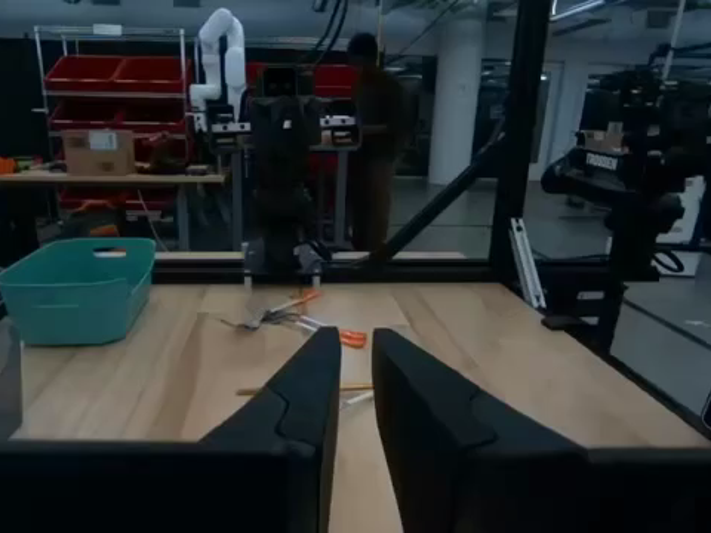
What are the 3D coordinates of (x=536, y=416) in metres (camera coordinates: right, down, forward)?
(0.163, 0.137, 0.446)

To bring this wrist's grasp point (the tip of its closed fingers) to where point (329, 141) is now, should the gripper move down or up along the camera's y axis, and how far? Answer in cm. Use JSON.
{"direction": "up", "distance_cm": 17.4}

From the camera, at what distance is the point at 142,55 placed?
11.595ft

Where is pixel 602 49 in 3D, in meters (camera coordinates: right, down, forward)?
(2.346, -2.076, 4.763)

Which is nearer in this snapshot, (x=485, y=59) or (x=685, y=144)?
(x=685, y=144)

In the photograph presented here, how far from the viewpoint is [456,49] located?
496.2 centimetres

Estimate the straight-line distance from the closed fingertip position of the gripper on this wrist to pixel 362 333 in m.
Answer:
0.483

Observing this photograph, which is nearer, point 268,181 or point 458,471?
point 458,471

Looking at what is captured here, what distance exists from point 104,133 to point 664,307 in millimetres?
3535

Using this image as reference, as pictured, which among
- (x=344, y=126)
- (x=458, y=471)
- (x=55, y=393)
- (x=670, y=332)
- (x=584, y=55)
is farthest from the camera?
(x=584, y=55)

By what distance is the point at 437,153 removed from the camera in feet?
17.003

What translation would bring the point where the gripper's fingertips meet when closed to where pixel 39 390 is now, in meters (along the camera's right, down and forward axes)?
(-0.305, 0.099, 0.324)

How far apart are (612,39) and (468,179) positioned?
5018 millimetres

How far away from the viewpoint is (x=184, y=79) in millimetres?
3478

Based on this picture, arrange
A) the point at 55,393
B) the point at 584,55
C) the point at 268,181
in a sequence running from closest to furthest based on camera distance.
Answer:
the point at 55,393 < the point at 268,181 < the point at 584,55

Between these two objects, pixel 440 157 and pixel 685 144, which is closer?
pixel 685 144

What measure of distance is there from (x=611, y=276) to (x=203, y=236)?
275.9cm

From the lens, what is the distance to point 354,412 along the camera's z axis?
43.4 centimetres

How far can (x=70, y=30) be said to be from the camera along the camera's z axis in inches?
151.41

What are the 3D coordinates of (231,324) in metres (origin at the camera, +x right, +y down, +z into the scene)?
(-0.158, 0.074, 0.599)

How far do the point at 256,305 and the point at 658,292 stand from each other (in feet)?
11.572

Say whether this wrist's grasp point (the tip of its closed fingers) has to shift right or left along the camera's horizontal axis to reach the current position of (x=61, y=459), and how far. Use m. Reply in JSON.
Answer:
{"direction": "left", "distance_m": 0.023}

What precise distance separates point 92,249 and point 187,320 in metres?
0.192

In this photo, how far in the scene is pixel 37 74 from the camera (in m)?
3.567

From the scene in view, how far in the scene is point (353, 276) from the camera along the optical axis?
0.778 meters

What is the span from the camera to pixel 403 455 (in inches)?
3.22

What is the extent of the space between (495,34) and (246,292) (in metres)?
5.124
